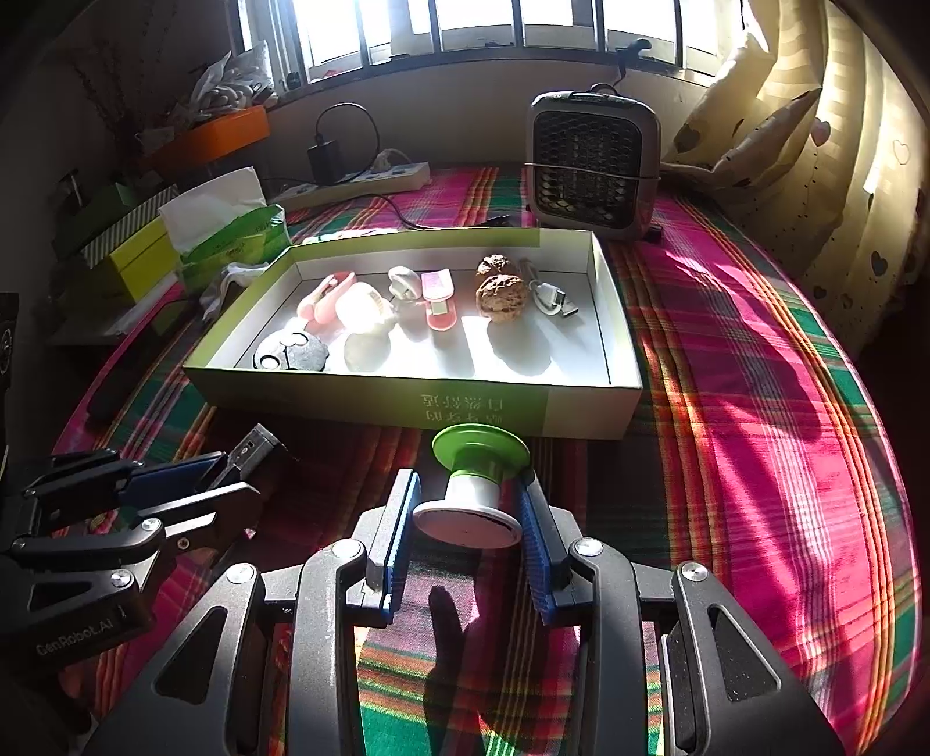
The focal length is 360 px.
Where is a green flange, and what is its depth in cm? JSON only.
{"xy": [479, 450], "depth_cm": 11.1}
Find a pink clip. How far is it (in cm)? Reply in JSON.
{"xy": [437, 284], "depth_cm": 20.4}
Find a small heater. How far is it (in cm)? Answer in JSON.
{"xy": [592, 161], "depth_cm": 23.2}
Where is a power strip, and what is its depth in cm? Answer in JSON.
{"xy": [411, 177], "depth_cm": 41.6}
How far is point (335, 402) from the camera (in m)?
0.16
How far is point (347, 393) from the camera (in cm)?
15.1
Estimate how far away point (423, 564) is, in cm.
12.4
